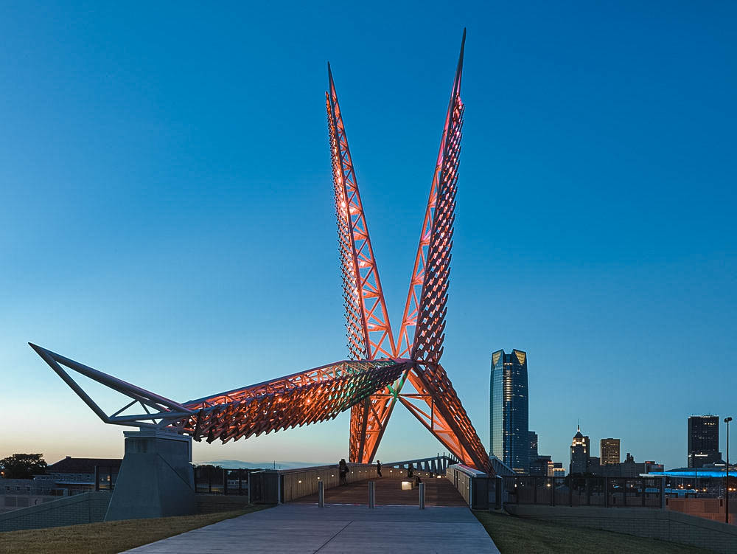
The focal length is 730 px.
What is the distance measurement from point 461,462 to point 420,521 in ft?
117

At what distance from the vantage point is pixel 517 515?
21.4 metres

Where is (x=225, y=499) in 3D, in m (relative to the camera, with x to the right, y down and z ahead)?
(-4.26, 6.59, 21.75)

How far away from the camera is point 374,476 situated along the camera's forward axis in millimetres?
40531

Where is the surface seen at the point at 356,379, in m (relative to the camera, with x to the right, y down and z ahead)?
(-0.60, 5.05, 36.09)

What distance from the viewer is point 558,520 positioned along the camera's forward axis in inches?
841

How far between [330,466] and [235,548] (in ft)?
56.7

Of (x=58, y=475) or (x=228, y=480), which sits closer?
(x=228, y=480)

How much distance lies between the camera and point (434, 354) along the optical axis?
151 ft

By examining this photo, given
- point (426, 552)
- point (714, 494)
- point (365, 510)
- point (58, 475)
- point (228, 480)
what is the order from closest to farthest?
point (426, 552) → point (365, 510) → point (228, 480) → point (714, 494) → point (58, 475)

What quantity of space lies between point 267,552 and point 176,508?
9.91 metres

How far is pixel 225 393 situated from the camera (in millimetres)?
26672

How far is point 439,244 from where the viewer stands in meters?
46.0

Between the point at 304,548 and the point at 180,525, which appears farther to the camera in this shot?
the point at 180,525

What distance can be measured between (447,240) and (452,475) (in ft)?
56.7

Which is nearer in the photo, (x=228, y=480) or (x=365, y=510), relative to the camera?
(x=365, y=510)

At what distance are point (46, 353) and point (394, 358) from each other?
2905 cm

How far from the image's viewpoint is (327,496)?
926 inches

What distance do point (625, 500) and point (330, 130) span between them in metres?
35.6

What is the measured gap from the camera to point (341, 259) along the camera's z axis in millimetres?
51156

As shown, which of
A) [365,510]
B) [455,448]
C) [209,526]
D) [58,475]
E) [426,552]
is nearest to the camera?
[426,552]

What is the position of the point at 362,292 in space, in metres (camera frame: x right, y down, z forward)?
(-0.42, 1.04, 49.09)

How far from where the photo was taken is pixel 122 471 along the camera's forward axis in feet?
64.0
